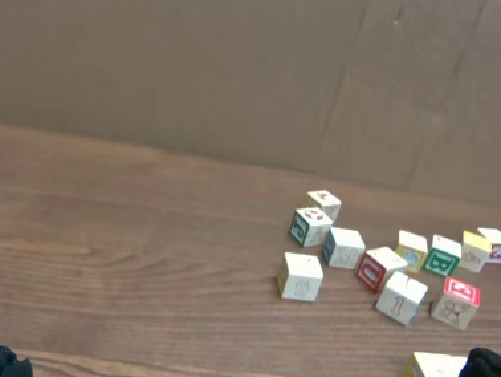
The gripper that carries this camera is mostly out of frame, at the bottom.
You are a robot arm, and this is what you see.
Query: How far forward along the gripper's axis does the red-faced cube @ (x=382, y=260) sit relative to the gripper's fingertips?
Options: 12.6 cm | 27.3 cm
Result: 27.3 cm
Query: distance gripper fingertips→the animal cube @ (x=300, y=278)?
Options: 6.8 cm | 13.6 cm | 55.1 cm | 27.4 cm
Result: 27.4 cm
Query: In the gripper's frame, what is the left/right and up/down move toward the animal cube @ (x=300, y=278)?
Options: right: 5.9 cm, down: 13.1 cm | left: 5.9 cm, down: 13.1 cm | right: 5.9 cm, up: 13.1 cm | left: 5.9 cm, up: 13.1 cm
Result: right: 5.9 cm, down: 13.1 cm
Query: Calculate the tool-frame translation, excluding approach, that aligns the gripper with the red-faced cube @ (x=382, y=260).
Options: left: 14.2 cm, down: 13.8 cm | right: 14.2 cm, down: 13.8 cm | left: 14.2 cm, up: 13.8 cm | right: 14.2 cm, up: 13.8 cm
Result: right: 14.2 cm, down: 13.8 cm
